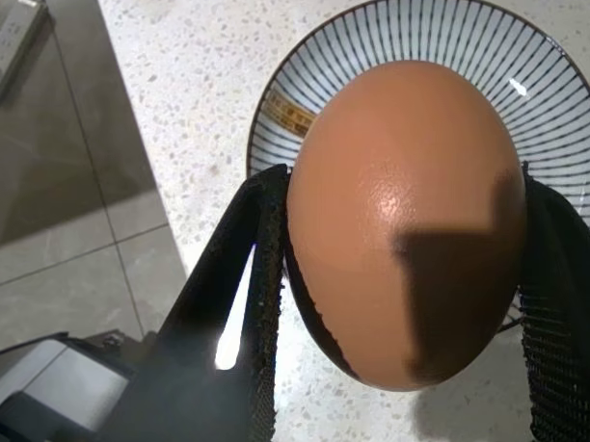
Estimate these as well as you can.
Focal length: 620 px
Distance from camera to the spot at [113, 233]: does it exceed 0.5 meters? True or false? True
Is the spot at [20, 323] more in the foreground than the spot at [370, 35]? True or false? False
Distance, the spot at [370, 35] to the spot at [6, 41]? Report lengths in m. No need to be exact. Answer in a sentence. My estimate is 1.2 meters.
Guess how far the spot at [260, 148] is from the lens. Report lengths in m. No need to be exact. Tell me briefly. 0.3 meters or so.
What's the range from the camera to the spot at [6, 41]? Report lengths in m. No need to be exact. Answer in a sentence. Its depth is about 1.3 meters.
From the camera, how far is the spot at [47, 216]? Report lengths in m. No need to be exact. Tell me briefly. 1.3 meters.
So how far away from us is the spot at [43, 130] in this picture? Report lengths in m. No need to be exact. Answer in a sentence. It's roughly 1.3 meters from the lens.
